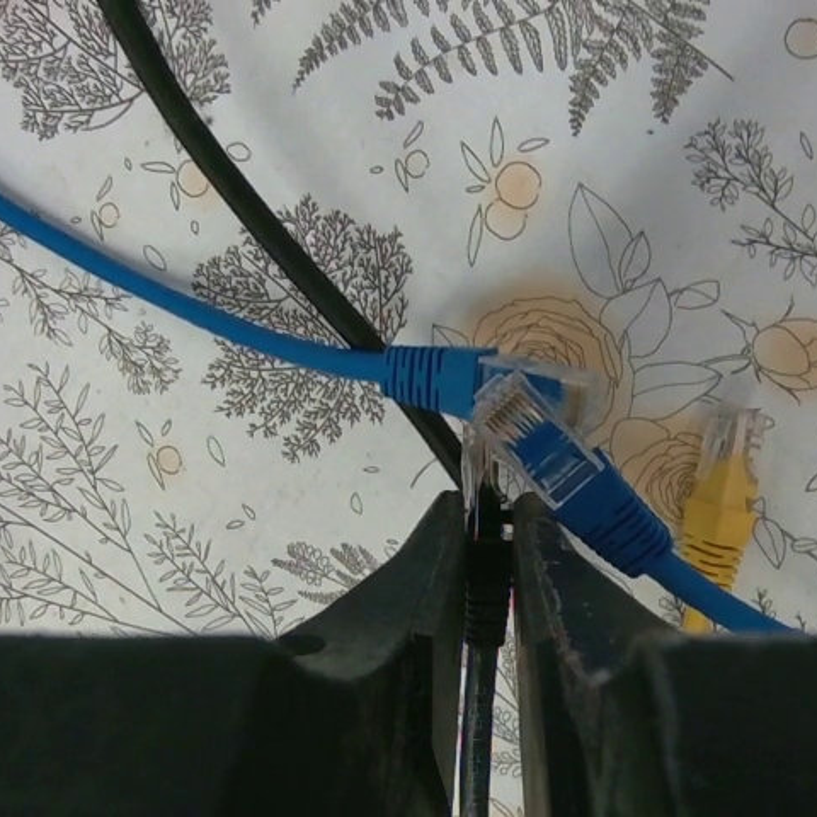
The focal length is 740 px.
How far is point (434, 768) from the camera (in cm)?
8.2
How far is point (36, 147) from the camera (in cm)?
18.8
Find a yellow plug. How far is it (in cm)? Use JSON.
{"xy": [719, 518], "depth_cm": 15.9}
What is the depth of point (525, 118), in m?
0.165
